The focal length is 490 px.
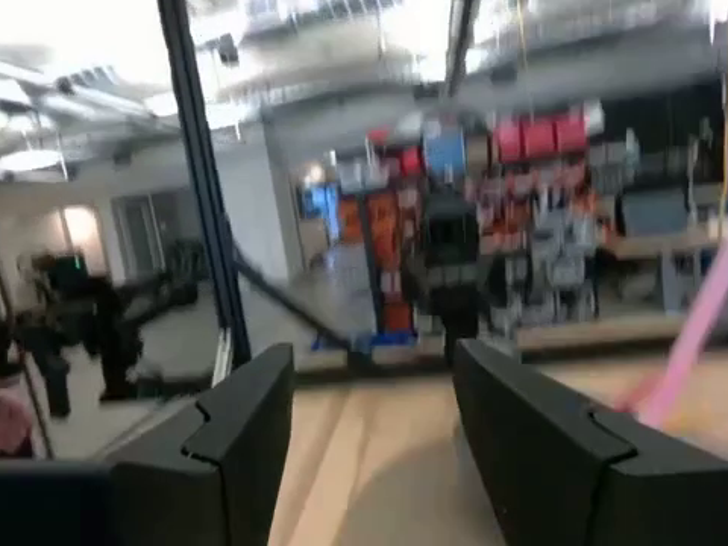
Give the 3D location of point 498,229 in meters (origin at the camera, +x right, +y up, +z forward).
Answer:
(0.643, 0.209, 2.419)

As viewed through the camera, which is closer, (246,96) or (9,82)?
(9,82)

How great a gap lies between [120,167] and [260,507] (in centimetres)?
526.5

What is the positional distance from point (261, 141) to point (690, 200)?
3.984m

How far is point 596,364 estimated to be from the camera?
73.2 cm

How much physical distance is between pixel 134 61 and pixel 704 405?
14.746 feet

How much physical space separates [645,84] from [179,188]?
4438 mm

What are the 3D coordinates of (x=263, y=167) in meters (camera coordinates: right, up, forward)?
(-1.093, 1.135, 5.204)

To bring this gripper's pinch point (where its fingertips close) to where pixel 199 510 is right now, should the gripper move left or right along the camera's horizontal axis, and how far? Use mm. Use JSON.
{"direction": "left", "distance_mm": 19}

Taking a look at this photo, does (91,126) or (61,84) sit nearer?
(61,84)

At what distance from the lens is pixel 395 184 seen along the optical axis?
9.272ft

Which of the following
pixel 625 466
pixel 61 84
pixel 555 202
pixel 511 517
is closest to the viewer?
pixel 625 466

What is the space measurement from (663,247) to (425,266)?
2113mm

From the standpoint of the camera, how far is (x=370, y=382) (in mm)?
790

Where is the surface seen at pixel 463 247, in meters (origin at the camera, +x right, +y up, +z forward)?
(0.120, 0.031, 0.609)

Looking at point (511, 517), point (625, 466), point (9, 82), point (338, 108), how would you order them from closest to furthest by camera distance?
point (625, 466), point (511, 517), point (9, 82), point (338, 108)

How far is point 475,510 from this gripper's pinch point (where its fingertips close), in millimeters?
388

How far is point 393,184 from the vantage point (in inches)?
111.41

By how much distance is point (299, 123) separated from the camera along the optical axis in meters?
5.084

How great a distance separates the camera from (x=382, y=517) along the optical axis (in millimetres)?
438

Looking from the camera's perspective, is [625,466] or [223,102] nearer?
[625,466]

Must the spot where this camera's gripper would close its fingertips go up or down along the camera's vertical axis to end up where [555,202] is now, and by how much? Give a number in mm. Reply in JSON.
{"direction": "up", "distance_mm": 349}

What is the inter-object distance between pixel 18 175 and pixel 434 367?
4.920 metres

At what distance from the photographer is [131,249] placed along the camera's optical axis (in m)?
4.774

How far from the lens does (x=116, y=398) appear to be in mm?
852

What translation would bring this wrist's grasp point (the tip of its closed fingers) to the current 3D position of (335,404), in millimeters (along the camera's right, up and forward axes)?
(-45, -174, 609)

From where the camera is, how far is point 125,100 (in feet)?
14.745
